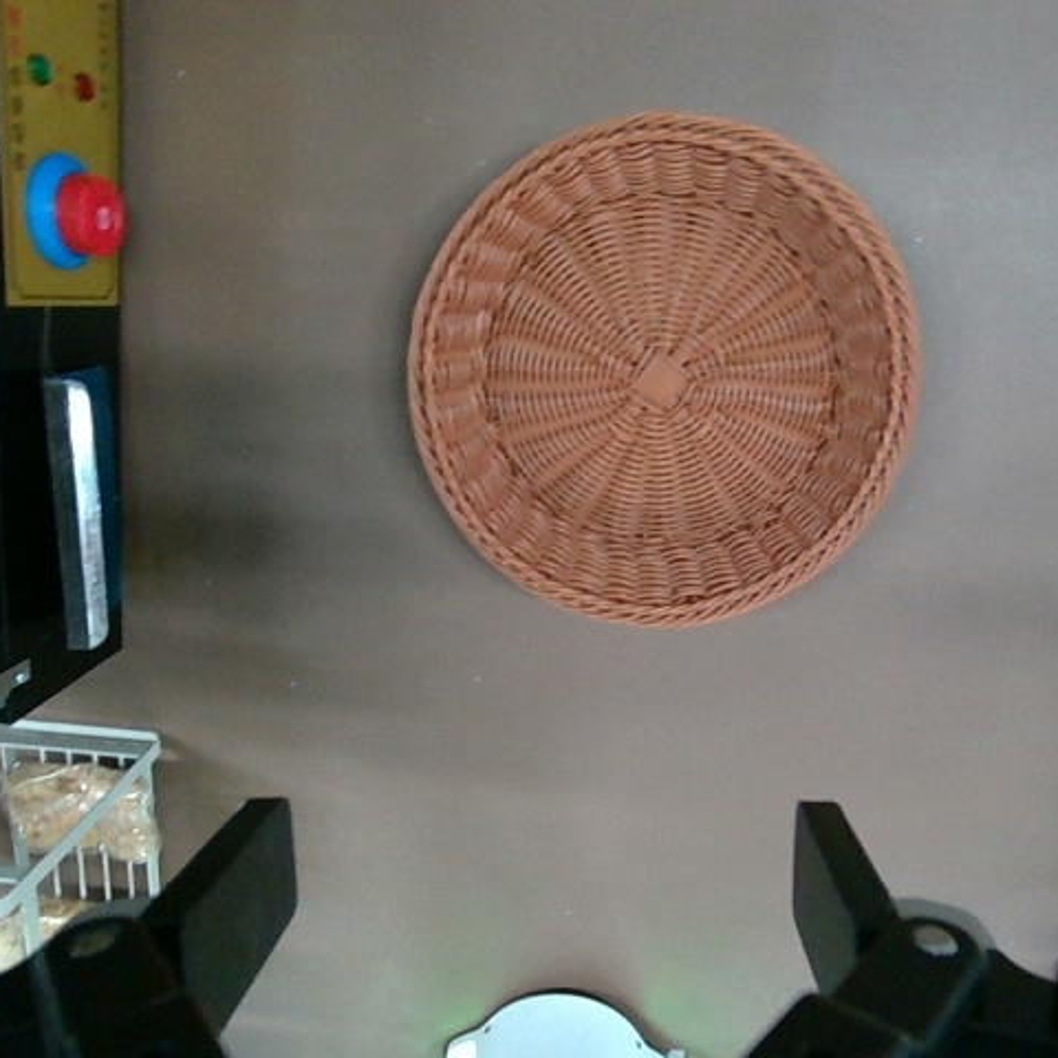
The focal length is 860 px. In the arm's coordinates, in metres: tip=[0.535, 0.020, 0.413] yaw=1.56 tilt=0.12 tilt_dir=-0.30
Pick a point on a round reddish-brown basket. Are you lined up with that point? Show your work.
Round reddish-brown basket: pixel (664, 364)
Going straight down, the gripper lands at: (612, 449)
Gap right in the picture ~ 0.032 m
Gap up in the picture ~ 0.053 m
Picture right, in the arm's axes = (cos(yaw), sin(yaw)) = (cos(1.56), sin(1.56)) = (0.011, 1.000)
Picture up, in the arm's axes = (-sin(yaw), cos(yaw)) = (-1.000, 0.011)
Move = gap right * picture right + gap up * picture up = 0.032 * (0.011, 1.000) + 0.053 * (-1.000, 0.011) = (-0.053, 0.033) m
Goal = tip + move = (0.535, 0.020) + (-0.053, 0.033) = (0.482, 0.053) m
Distance to move = sqrt((-0.053)**2 + 0.033**2) = 0.062 m
Lined up (within 0.02 m)? 0.062 >= 0.02, so no
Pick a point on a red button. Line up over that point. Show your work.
Red button: pixel (91, 219)
Going straight down, the gripper lands at: (612, 449)
Gap right in the picture ~ -0.271 m
Gap up in the picture ~ 0.139 m
Picture right, in the arm's axes = (cos(yaw), sin(yaw)) = (cos(1.56), sin(1.56)) = (0.011, 1.000)
Picture up, in the arm's axes = (-sin(yaw), cos(yaw)) = (-1.000, 0.011)
Move = gap right * picture right + gap up * picture up = -0.271 * (0.011, 1.000) + 0.139 * (-1.000, 0.011) = (-0.142, -0.269) m
Goal = tip + move = (0.535, 0.020) + (-0.142, -0.269) = (0.393, -0.249) m
Distance to move = sqrt((-0.142)**2 + (-0.269)**2) = 0.304 m
Already lined up (within 0.02 m)? 0.304 >= 0.02, so no
